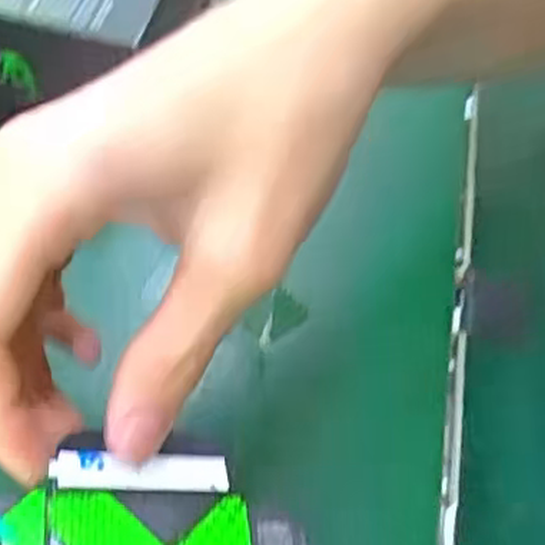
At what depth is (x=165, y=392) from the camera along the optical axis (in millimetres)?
198

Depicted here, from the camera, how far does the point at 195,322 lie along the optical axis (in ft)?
0.634

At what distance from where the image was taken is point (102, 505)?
0.658 feet

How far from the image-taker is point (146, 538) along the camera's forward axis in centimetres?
19.8

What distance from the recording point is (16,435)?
19.1cm

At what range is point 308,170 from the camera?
0.630 ft

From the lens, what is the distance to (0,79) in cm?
33.6

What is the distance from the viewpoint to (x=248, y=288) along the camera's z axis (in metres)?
0.191

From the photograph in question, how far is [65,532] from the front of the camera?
19.3 cm
